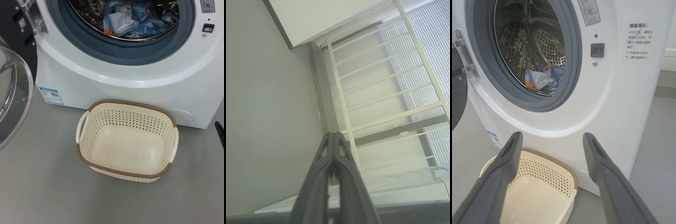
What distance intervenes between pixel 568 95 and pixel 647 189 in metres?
0.424

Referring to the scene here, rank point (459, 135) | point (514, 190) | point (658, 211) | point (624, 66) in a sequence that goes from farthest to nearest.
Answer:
1. point (459, 135)
2. point (514, 190)
3. point (658, 211)
4. point (624, 66)

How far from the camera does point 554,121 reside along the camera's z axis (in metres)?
0.415

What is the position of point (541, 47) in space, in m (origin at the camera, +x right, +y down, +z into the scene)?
(-0.096, -0.273, 0.635)

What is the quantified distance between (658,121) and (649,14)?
2.365ft

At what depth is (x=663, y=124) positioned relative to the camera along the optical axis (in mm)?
768

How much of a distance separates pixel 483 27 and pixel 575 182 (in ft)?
1.598

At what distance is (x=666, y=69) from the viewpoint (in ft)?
3.313

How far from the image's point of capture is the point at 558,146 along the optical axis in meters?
0.438

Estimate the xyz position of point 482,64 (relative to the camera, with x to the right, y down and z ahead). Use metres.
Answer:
(-0.241, -0.142, 0.424)

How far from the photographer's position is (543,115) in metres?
0.425

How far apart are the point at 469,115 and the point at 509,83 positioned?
68.0 centimetres

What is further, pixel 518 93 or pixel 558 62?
pixel 558 62

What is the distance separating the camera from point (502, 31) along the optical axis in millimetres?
482

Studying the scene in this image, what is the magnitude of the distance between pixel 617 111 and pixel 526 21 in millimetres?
526

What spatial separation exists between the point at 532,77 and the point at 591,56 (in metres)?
0.255

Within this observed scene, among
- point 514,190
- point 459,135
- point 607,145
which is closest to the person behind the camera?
point 607,145

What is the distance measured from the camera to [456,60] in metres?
0.403

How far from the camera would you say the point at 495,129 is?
59.5cm

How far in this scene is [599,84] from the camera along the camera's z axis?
29.3cm

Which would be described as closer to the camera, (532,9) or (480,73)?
(480,73)

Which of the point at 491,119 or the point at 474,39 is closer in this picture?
the point at 474,39

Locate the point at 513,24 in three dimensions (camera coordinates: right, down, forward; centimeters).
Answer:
(-18.7, -32.7, 54.0)
